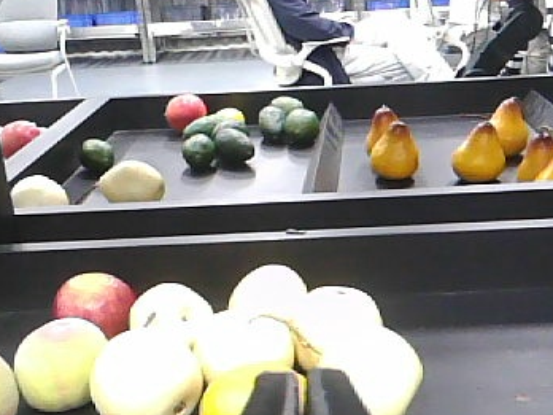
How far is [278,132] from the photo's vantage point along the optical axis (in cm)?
145.4

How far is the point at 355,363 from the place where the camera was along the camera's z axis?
0.57 meters

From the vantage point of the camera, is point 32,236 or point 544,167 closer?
point 32,236

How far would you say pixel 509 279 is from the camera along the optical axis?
32.28 inches

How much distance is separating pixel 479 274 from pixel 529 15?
1814 millimetres

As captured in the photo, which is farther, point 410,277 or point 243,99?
point 243,99

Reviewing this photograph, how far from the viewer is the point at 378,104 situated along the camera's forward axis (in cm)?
157.4

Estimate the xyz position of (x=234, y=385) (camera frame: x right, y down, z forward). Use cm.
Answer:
(-3.1, 13.0, 57.0)

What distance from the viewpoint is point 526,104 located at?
153.2 centimetres

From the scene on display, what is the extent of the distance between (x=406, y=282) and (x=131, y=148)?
775 mm

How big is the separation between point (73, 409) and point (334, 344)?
0.758 ft

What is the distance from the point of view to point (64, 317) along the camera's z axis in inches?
28.27

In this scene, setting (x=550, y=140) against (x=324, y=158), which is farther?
(x=324, y=158)

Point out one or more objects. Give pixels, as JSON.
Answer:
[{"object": "lemon", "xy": [229, 407]}]

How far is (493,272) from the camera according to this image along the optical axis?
0.82 meters

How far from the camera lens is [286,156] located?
137.1 centimetres

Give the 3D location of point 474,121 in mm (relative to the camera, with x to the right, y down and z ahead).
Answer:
(378, -165, 1511)

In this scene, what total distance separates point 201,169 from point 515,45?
1.53 metres
